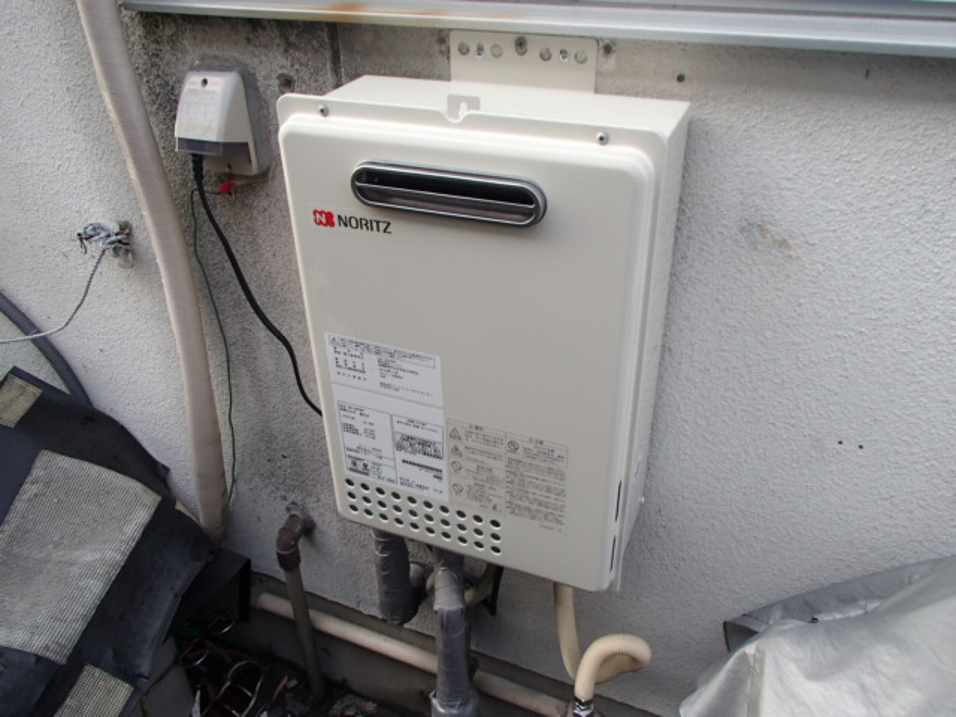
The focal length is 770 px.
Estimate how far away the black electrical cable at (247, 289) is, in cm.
99.0
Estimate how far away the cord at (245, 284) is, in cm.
99.0
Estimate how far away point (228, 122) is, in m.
0.853
